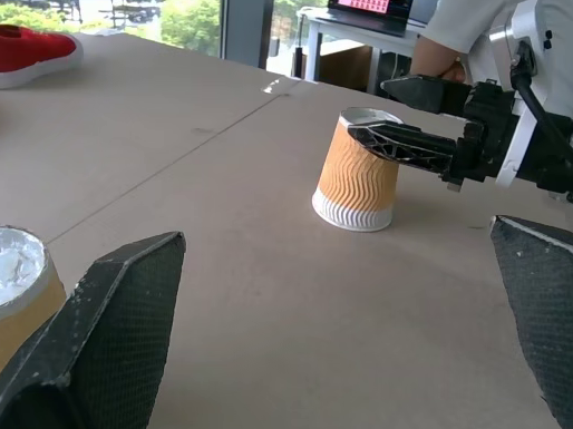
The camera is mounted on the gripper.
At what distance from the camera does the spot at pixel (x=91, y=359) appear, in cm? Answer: 6.1 centimeters
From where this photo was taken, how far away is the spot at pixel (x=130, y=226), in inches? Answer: 12.8 inches
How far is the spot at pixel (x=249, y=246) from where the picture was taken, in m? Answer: 0.325 meters
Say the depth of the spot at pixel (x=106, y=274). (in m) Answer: 0.071 meters
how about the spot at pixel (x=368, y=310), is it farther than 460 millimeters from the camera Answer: no
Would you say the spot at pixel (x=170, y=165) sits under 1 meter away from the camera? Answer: yes
